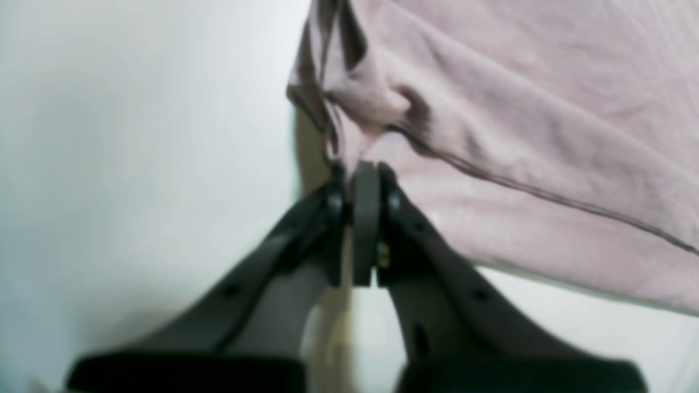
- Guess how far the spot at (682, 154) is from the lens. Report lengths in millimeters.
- ~184 millimeters
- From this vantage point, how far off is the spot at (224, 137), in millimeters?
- ~118 millimeters
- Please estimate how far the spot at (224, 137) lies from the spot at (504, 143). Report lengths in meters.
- ~0.132 meters
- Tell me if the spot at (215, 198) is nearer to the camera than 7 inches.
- yep
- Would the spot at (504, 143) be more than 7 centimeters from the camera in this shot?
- yep
